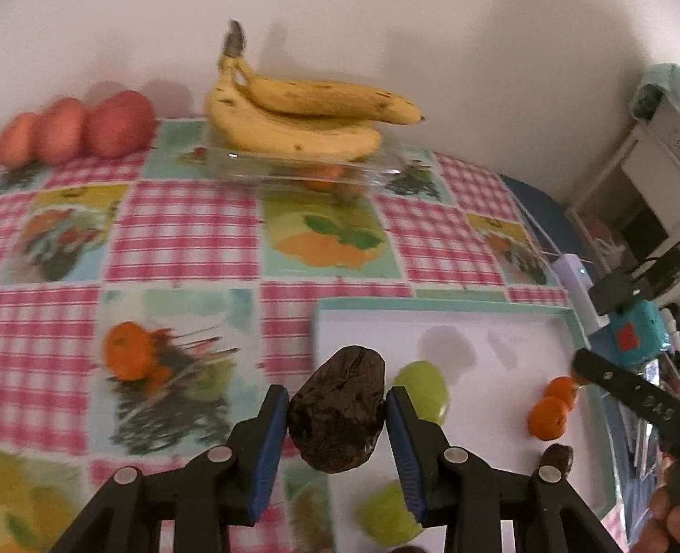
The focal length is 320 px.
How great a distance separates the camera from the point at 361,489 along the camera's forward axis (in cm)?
16.7

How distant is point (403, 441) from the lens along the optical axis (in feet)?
0.273

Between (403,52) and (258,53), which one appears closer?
(258,53)

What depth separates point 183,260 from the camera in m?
0.222

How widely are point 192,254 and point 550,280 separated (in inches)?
15.62

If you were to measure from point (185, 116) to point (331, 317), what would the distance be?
324mm

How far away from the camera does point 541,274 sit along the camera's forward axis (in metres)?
0.346

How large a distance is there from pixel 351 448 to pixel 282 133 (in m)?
0.233

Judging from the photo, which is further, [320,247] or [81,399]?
[320,247]

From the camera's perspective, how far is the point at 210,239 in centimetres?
23.9

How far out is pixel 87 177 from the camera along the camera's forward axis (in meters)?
0.245

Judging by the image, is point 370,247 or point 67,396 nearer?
point 67,396

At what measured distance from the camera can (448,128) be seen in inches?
16.64

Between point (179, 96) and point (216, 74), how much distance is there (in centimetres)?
5.5

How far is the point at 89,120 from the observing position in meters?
0.234

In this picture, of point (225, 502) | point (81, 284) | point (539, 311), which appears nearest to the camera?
point (225, 502)

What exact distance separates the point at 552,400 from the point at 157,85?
21.04 inches

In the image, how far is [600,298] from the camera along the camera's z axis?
319 millimetres

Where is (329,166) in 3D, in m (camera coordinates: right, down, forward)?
(-0.009, -0.091, 0.257)

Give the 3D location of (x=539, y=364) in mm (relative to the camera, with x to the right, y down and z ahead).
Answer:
(200, 82, 268)

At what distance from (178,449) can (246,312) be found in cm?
10.4

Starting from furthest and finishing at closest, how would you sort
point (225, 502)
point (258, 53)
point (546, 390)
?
1. point (258, 53)
2. point (546, 390)
3. point (225, 502)

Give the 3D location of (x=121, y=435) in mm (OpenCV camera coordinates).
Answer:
(-134, 93, 145)
